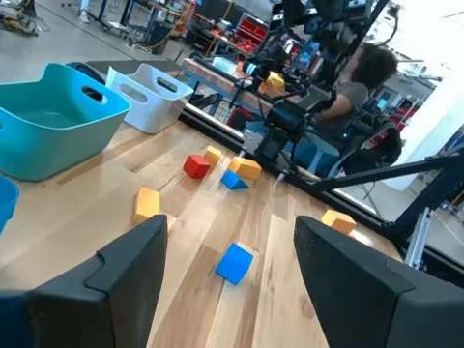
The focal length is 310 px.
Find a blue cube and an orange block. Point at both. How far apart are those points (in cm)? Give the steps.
Blue cube: pixel (232, 267), depth ≈ 35.8 cm
Orange block: pixel (339, 217), depth ≈ 62.8 cm
Gap across the image ≈ 23.8 cm
Depth gap = 62.8 - 35.8 = 27.0 cm
Straight-line distance = √(gap across the image² + depth gap²) = √(23.8² + 27.0²) = 36.0 cm
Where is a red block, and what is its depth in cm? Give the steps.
Position in the image: (196, 167)
Opposite edges: (189, 176), (202, 157)
Span in the image = √((202 - 189)² + (176 - 157)²) = 23 px
True span ≈ 4.0 cm
Distance = focal length × true span / span in the image = 310 × 4.0 / 23 = 53.9 cm
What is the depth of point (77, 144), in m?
0.366
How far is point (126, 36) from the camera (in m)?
4.682
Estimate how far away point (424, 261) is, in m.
0.739
